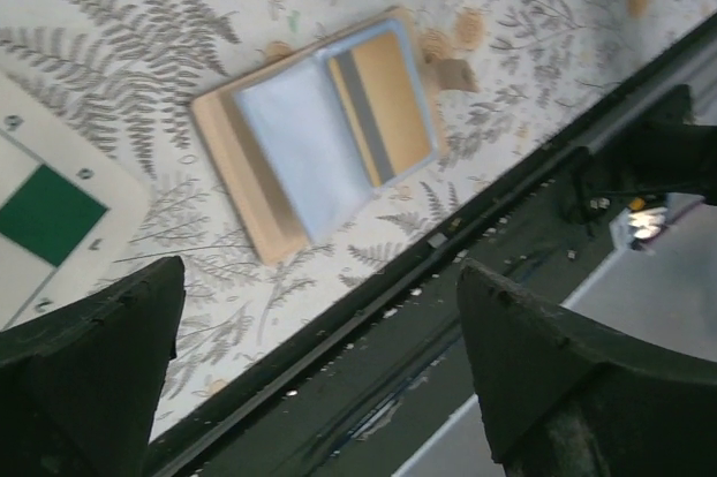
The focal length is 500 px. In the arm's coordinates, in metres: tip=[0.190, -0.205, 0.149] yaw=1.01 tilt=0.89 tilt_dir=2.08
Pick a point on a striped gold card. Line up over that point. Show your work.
Striped gold card: pixel (367, 68)
Where the gripper would land: (190, 212)
Offset right in the image ≈ 0.107 m
Offset up in the image ≈ 0.082 m
Image right, in the arm's axes = (cos(yaw), sin(yaw)) = (cos(1.01), sin(1.01)) = (0.532, 0.847)
Image up, in the arm's axes = (-sin(yaw), cos(yaw)) = (-0.847, 0.532)
Move = offset right · image right + offset up · image up = 0.107 · (0.532, 0.847) + 0.082 · (-0.847, 0.532) = (-0.013, 0.134) m
Target = tip + move = (0.190, -0.205) + (-0.013, 0.134) = (0.177, -0.071) m
Distance to move = √((-0.013)² + 0.134²) = 0.135 m
Lined up already (within 0.02 m)? 0.135 ≥ 0.02, so no
